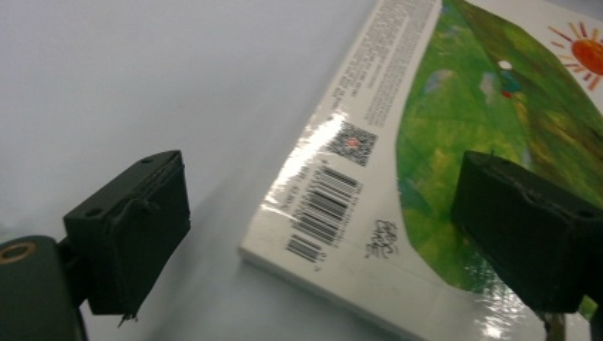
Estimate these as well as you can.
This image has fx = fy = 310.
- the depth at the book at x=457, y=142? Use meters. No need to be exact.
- The book at x=457, y=142 is at a depth of 0.11 m.
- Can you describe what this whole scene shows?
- A white-edged book with a green leaf-like illustration, a barcode and a QR code lies on a plain, pale surface. Part of a red-orange sun drawing shows near the upper right corner. Two dark gripper fingers reach in from the left and right sides of the view.
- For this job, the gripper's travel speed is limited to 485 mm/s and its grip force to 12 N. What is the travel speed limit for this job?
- The travel speed limit is 485 mm/s.
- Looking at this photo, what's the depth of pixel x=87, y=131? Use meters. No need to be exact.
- Seen from the camera, pixel x=87, y=131 lies at a depth of 0.12 m.
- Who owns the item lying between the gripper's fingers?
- The photo can't tell me who owns it.
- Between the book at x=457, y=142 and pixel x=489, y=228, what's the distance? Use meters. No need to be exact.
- The straight-line distance between the book at x=457, y=142 and pixel x=489, y=228 is 0.04 m.
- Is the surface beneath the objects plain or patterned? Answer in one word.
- Plain
